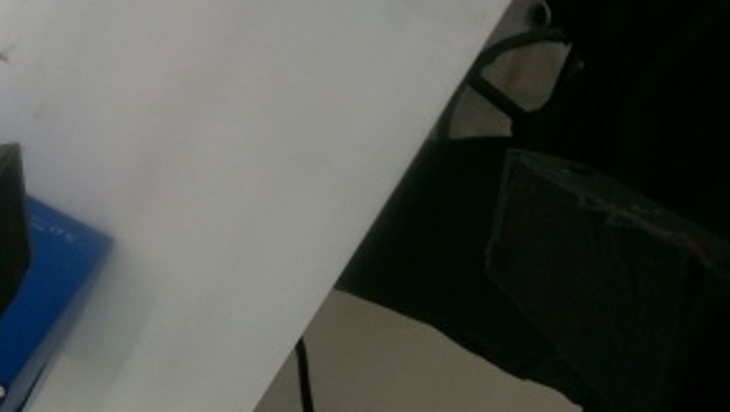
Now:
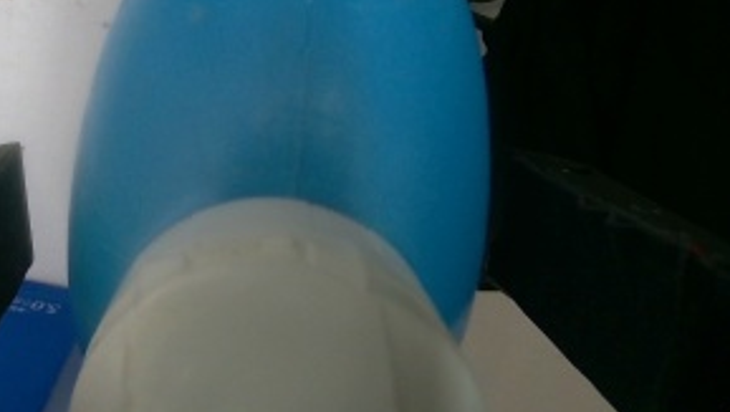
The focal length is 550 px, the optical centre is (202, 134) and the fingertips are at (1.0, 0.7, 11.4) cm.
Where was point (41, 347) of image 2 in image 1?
[59, 266]
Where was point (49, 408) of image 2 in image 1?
[56, 325]
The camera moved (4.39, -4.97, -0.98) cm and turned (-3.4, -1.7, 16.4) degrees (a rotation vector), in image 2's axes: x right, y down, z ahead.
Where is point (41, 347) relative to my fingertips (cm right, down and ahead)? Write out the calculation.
Same point in image 1: (59, 266)
Lens distortion: small
Without the rotation = (59, 266) rotated by (3.4, 1.7, -16.4) degrees = (115, 263)
Parallax in y = 263 − 347 = -84 px
Pixels from centre = 263 − 134 = 129 px
Depth = (focal length × move down − pixels from centre × move ahead) / parallax = (550 × (-4.97) − 129 × (-0.98)) / (-84) = (-2733.5 − (-126.42)) / (-84) = -2607.08 / (-84) = 31.0 cm
Right of the camera = (x − centre x) × depth / focal length = (41 − 202) × 31.0 / 550 = -9.1 cm
Down from the camera = (y − centre y) × depth / focal length = (347 − 134) × 31.0 / 550 = 12.0 cm
Offset = (right, down, depth) − fingertips = (-9.1, 12.0, 31.0) − (1.0, 0.7, 11.4) = (-10.1, 11.3, 19.6) cm
Between the fingers? no
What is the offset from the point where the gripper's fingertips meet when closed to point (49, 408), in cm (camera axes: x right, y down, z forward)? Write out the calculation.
Same point in image 1: (56, 325)
Lens distortion: small
Without the rotation = (56, 325) rotated by (3.4, 1.7, -16.4) degrees = (129, 319)
Parallax in y = 319 − 408 = -89 px
Pixels from centre = 319 − 134 = 185 px
Depth = (focal length × move down − pixels from centre × move ahead) / parallax = (550 × (-4.97) − 185 × (-0.98)) / (-89) = (-2733.5 − (-181.3)) / (-89) = -2552.2 / (-89) = 28.7 cm
Right of the camera ≈ -8.1 cm
Down from the camera ≈ 14.4 cm
Offset = (right, down, depth) − fingertips = (-8.1, 14.4, 28.7) − (1.0, 0.7, 11.4) = (-9.1, 13.7, 17.3) cm
Between the fingers? no
